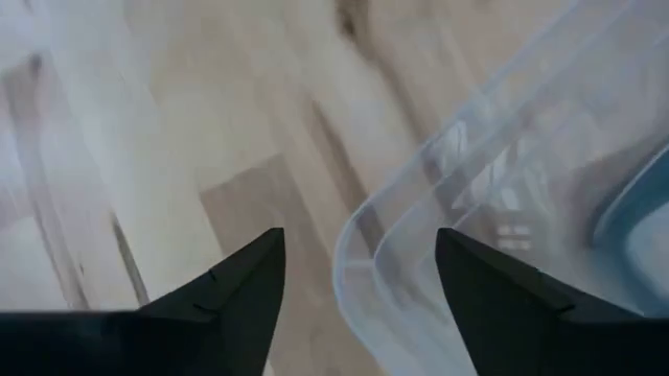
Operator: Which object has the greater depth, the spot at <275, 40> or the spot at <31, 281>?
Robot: the spot at <31, 281>
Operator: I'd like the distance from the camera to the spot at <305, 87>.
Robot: 15 cm
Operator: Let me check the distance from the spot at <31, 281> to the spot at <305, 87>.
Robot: 17 cm
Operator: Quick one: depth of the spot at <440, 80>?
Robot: 14 cm
